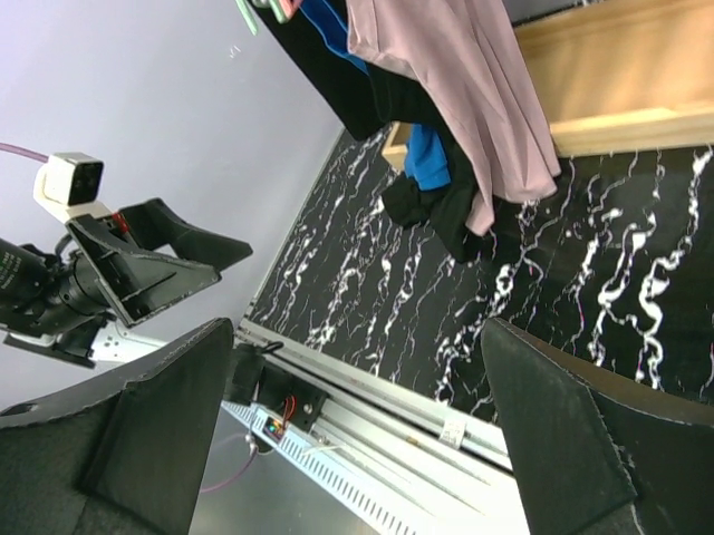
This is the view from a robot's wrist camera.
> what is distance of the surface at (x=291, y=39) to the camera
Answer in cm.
58 cm
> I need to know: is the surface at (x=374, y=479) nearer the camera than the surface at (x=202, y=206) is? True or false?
True
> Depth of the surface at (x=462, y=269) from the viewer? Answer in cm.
63 cm
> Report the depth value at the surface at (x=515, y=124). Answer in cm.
55 cm
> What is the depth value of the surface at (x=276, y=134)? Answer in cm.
101 cm
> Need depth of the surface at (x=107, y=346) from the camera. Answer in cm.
66 cm
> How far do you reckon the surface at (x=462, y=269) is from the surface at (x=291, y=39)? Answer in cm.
39 cm
